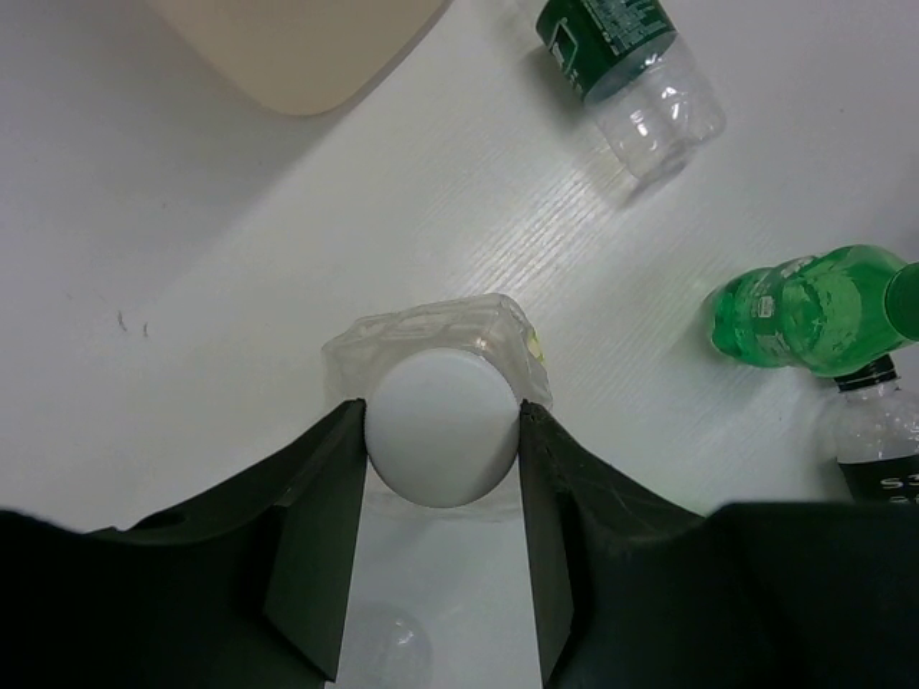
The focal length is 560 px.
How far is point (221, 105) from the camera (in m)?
0.365
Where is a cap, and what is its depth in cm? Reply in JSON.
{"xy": [879, 372], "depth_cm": 33.6}
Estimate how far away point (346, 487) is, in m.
0.122
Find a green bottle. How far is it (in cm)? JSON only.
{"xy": [827, 315], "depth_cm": 25.8}
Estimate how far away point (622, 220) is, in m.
0.367
